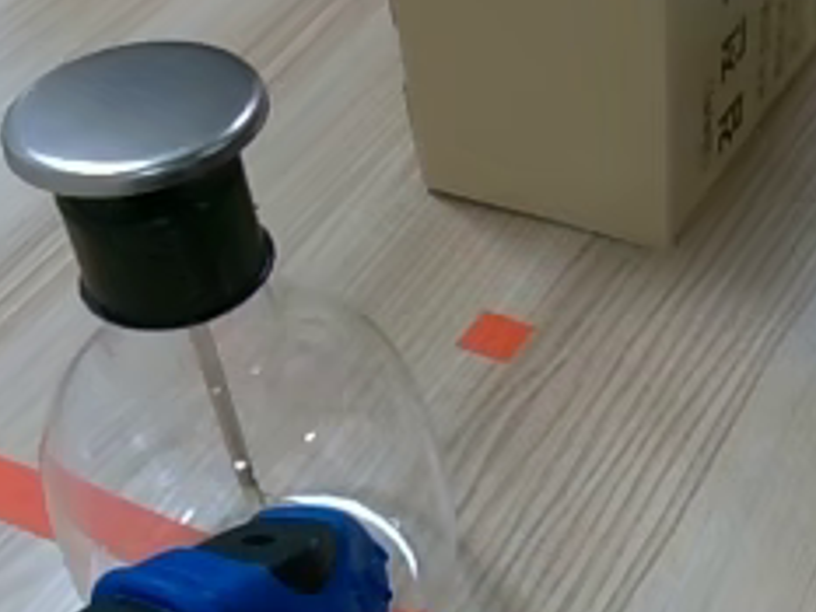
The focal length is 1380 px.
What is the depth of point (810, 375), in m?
0.412
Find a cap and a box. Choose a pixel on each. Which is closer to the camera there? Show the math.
Cap: at (134, 134), depth ≈ 24.8 cm
Box: at (586, 78), depth ≈ 42.2 cm
Depths: 24.8 < 42.2
Closer: cap
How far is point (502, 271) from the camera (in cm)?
45.4
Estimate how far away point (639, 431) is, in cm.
40.2
